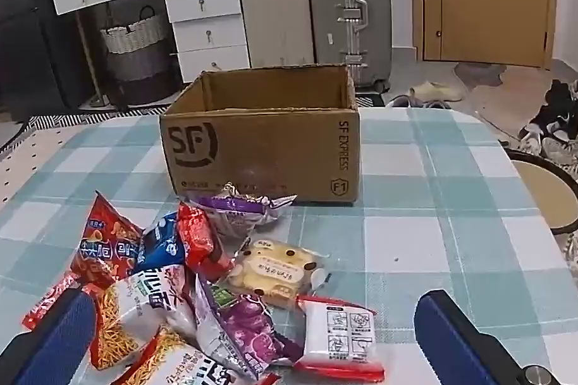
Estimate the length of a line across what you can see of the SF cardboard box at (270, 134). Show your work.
Physical span ~ 21.8 cm
Edge pixels: (161, 134), (359, 134)
Span in the image = 359 - 161 = 198 px
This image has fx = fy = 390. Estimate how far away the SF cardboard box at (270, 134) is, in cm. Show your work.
Distance from the camera = focal length * physical span / span in the image = 390 * 21.8 / 198 = 42.9 cm
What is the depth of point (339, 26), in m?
1.752
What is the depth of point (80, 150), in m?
0.655
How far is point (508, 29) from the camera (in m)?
2.123
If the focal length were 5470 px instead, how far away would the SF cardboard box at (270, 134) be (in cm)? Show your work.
Distance from the camera = focal length * physical span / span in the image = 5470 * 21.8 / 198 = 602.3 cm
